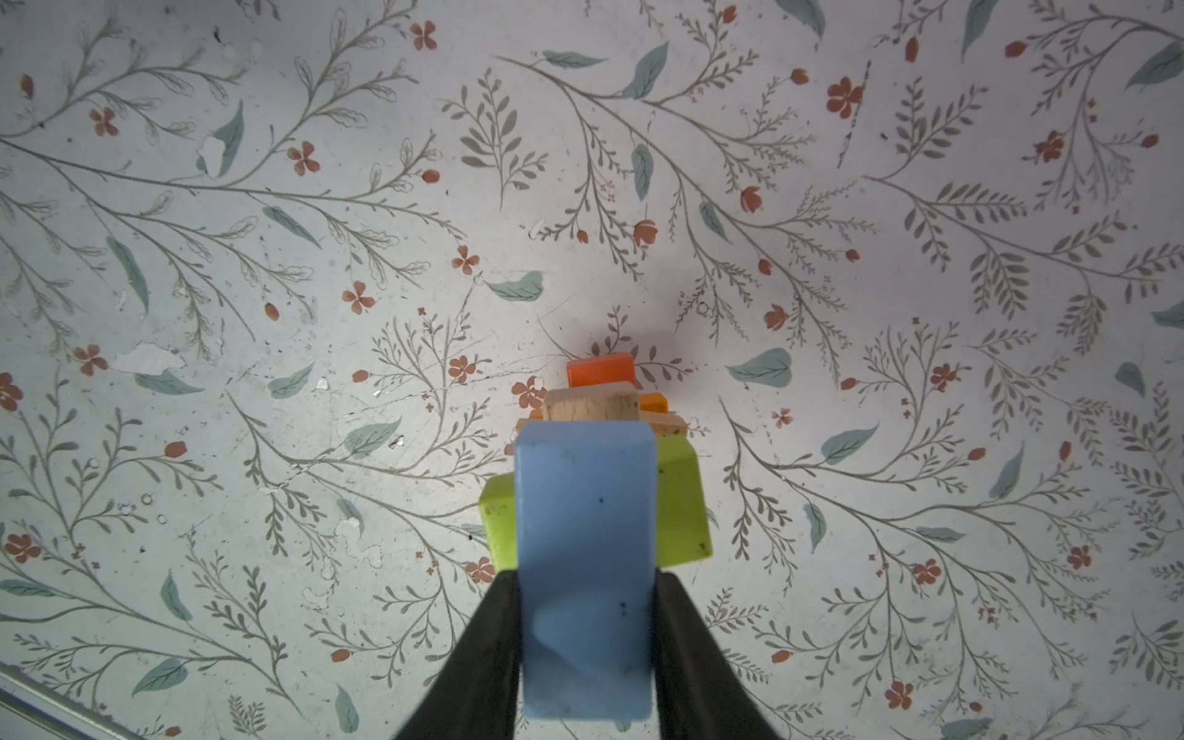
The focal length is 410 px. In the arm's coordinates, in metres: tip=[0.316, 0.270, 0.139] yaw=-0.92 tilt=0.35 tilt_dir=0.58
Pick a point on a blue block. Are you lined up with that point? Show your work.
Blue block: pixel (586, 500)
Going straight down, the gripper lands at: (583, 597)
Gap right in the image ≈ 0.000 m
Gap up in the image ≈ 0.025 m
Image right, in the arm's axes = (cos(yaw), sin(yaw)) = (cos(-0.92), sin(-0.92)) = (0.606, -0.796)
Image up, in the arm's axes = (-sin(yaw), cos(yaw)) = (0.796, 0.606)
Move = gap right · image right + gap up · image up = 0.000 · (0.606, -0.796) + 0.025 · (0.796, 0.606) = (0.020, 0.015) m
Target = tip + move = (0.316, 0.270) + (0.020, 0.015) = (0.336, 0.285) m
Distance to move = √(0.020² + 0.015²) = 0.025 m
Lined up (within 0.02 m)? 0.025 ≥ 0.02, so no
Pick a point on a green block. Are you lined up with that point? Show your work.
Green block: pixel (680, 506)
Going straight down, the gripper lands at: (583, 597)
Gap right in the image ≈ 0.026 m
Gap up in the image ≈ 0.011 m
Image right, in the arm's axes = (cos(yaw), sin(yaw)) = (cos(-0.92), sin(-0.92)) = (0.606, -0.796)
Image up, in the arm's axes = (-sin(yaw), cos(yaw)) = (0.796, 0.606)
Move = gap right · image right + gap up · image up = 0.026 · (0.606, -0.796) + 0.011 · (0.796, 0.606) = (0.025, -0.014) m
Target = tip + move = (0.316, 0.270) + (0.025, -0.014) = (0.341, 0.256) m
Distance to move = √(0.025² + (-0.014)²) = 0.029 m
Lined up (within 0.02 m)? 0.029 ≥ 0.02, so no
